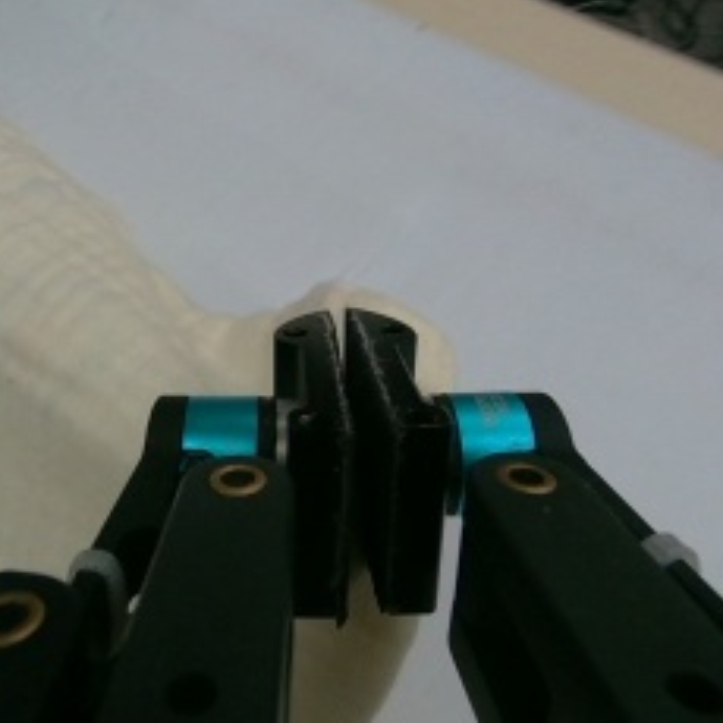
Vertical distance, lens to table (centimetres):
17.9
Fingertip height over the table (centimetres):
8.1
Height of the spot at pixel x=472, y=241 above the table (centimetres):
0.0
